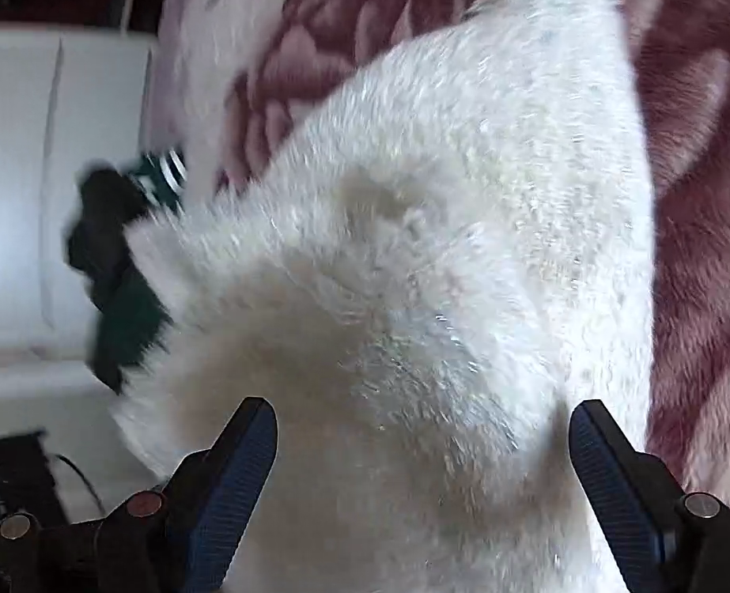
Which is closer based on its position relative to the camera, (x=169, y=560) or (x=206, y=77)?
(x=169, y=560)

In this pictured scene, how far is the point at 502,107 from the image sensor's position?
12.4cm

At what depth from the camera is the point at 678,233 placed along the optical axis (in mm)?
107

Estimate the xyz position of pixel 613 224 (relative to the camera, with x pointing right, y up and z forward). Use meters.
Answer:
(0.064, 0.018, 0.114)

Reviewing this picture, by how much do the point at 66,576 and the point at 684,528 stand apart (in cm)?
10.7

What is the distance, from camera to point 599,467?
0.287 ft

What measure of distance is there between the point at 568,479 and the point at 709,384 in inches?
1.75

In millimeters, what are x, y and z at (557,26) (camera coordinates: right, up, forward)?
(55, 79, 117)

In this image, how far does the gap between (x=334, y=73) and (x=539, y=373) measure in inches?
7.49

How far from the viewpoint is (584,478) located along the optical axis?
96 millimetres

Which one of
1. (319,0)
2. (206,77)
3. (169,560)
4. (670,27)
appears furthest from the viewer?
(206,77)

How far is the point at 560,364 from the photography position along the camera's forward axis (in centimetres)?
11.3

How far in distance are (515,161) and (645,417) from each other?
0.260 feet

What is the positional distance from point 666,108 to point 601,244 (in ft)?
0.141

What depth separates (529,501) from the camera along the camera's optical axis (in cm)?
11.1

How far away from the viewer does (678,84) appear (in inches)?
3.95

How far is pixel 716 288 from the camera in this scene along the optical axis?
9.8 centimetres

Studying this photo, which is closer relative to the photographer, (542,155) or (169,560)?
(169,560)

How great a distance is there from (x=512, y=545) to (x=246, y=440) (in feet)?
0.241

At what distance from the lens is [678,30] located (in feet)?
0.318

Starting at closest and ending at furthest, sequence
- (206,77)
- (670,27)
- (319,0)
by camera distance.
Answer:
(670,27) < (319,0) < (206,77)

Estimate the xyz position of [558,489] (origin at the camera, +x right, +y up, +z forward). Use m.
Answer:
(0.048, -0.049, 0.109)

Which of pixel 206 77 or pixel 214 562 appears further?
pixel 206 77
